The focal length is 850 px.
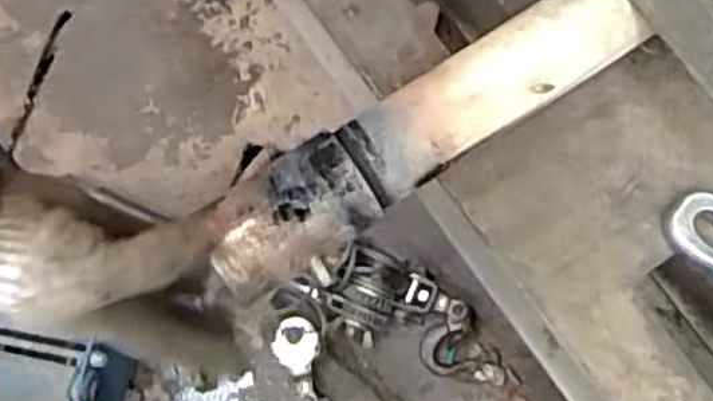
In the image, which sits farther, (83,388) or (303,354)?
(303,354)

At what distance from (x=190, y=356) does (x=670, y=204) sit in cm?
31.9

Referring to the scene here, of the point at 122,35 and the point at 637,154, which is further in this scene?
the point at 122,35

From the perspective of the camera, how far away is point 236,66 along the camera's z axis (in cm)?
119.4

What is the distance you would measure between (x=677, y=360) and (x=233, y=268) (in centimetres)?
28.4

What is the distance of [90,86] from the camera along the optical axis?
3.959ft

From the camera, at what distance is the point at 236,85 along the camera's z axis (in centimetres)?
118.7

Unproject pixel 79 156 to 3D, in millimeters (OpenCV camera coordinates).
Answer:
(-371, -60, 1161)

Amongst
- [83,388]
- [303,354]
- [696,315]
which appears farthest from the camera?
[303,354]

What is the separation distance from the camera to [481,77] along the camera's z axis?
1.705ft

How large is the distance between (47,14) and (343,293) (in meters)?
0.605

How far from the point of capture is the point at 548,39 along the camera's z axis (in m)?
0.523

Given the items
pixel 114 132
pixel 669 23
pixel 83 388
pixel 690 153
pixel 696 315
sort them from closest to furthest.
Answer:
pixel 669 23, pixel 690 153, pixel 696 315, pixel 83 388, pixel 114 132

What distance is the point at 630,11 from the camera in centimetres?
52.5

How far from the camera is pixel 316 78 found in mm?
1164

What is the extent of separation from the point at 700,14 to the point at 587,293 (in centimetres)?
18.5

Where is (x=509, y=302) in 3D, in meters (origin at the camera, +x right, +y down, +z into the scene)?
(0.119, 0.079, 0.652)

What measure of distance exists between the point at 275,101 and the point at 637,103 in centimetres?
67.3

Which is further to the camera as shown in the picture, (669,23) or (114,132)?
(114,132)

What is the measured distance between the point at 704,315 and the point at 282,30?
743 millimetres

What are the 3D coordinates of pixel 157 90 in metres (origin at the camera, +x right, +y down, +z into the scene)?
(-0.273, -0.151, 1.181)

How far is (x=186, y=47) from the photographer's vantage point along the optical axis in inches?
47.64

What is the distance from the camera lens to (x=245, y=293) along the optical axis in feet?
1.667
